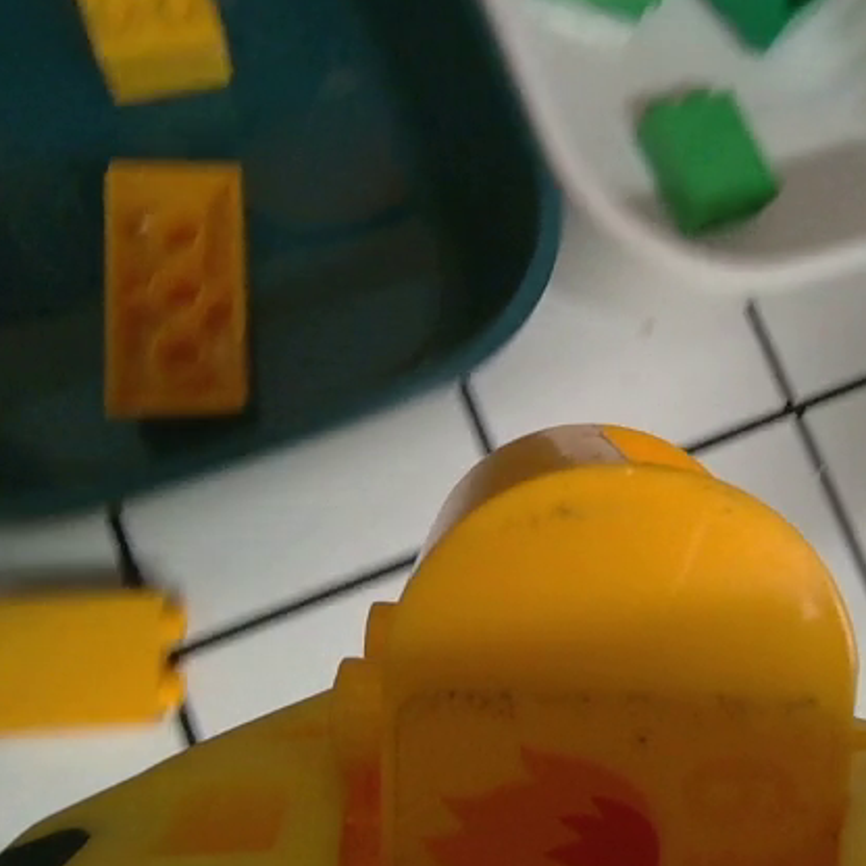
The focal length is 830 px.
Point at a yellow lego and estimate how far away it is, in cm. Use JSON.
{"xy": [175, 282], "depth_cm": 20.6}
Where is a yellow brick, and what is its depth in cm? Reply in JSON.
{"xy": [69, 658], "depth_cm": 19.1}
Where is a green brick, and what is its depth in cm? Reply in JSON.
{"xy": [712, 173], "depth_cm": 25.4}
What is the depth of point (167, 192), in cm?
20.9
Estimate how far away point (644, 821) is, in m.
0.064
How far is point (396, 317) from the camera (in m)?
0.238
